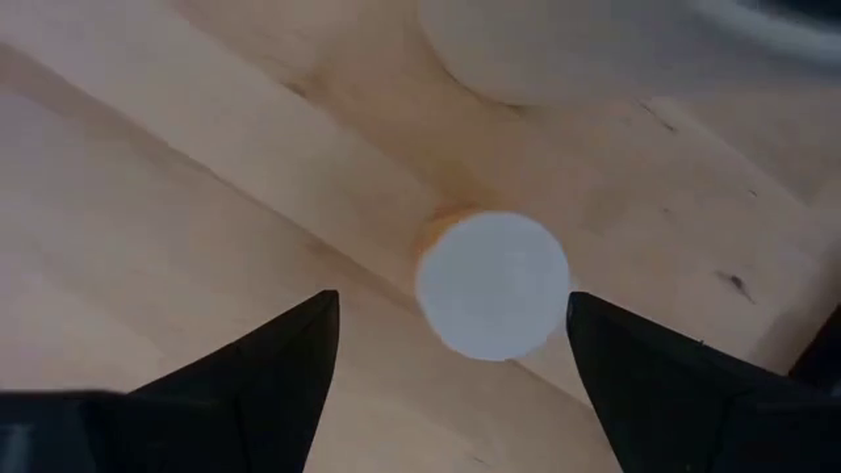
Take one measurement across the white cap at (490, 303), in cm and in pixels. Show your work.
Real span ≈ 4.6 cm
Edges: (485, 358), (500, 211)
Apparent span = √((500 - 485)² + (358 - 211)²) = 148 px
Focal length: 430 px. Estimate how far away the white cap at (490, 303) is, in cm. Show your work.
Depth = focal length × real span / apparent span = 430 × 4.6 / 148 = 13.4 cm
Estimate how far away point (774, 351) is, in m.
0.220
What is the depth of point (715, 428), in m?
0.061
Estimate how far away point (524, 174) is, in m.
0.196
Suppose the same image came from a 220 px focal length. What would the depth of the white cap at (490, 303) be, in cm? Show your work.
Depth = focal length × real span / apparent span = 220 × 4.6 / 148 = 6.8 cm
